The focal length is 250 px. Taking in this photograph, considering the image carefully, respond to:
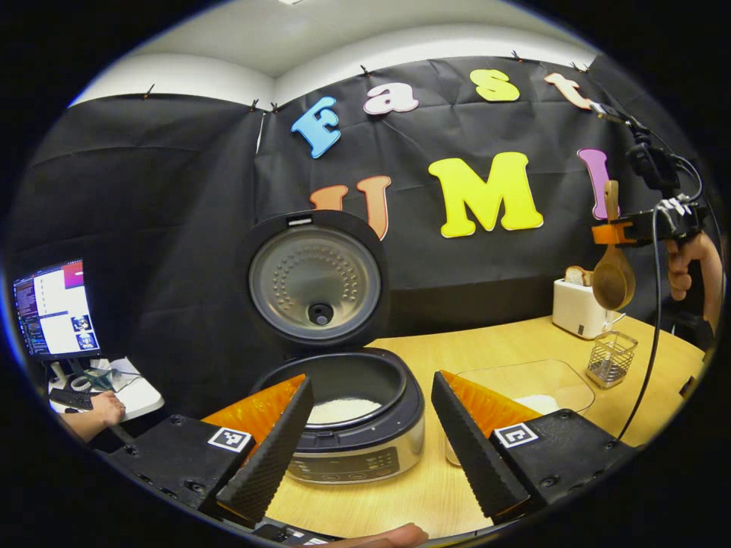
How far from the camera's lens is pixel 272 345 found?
1.191ft

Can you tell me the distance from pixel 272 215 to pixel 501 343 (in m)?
0.940

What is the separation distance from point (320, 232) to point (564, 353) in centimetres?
56.9

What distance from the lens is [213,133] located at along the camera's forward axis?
0.727 metres

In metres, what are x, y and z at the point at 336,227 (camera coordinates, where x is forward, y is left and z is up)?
(0.298, 0.036, 0.067)

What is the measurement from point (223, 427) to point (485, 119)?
932 mm

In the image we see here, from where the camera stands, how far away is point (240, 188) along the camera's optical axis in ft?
2.862

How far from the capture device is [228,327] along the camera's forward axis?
0.809 meters

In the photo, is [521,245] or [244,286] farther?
[521,245]

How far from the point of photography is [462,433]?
0.254 ft

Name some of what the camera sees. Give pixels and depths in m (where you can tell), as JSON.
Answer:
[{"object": "white toaster", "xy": [578, 306], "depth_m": 0.416}, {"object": "clear glass dish", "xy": [536, 384]}, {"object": "light-brown wooden spoon", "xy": [613, 274]}, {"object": "black-and-silver rice cooker", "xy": [355, 427], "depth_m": 0.174}, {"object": "small wire-mesh chopstick holder", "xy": [611, 358]}]

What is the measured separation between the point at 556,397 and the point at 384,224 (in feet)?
2.301

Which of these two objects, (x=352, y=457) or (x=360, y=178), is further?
(x=360, y=178)

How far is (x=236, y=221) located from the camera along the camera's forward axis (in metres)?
0.865

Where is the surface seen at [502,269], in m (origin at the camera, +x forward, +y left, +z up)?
(0.635, -0.407, 0.015)

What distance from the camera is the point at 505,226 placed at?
610mm

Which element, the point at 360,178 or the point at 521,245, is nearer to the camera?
the point at 521,245

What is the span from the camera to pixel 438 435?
0.268 m
